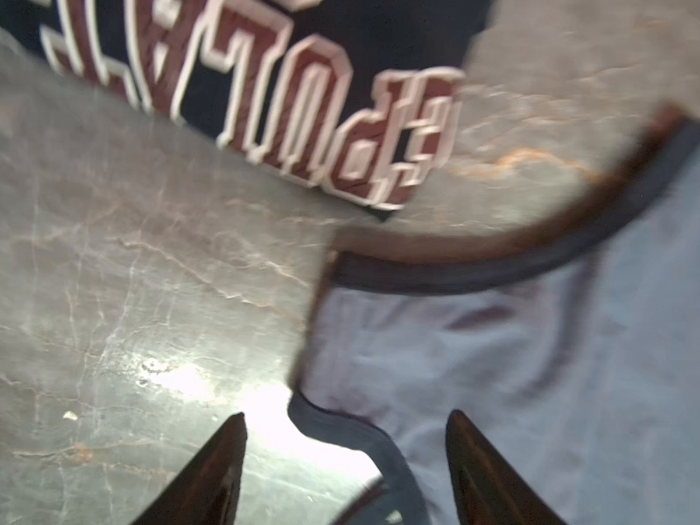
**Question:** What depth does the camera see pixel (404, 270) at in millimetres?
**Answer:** 154 mm.

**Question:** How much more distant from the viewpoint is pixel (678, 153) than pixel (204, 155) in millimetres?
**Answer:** 41 mm.

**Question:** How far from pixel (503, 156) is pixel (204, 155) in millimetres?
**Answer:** 159 mm.

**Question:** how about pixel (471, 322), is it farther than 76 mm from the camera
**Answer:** Yes.

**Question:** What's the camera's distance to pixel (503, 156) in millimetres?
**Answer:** 169 mm.

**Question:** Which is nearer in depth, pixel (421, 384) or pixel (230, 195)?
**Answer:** Pixel (230, 195).

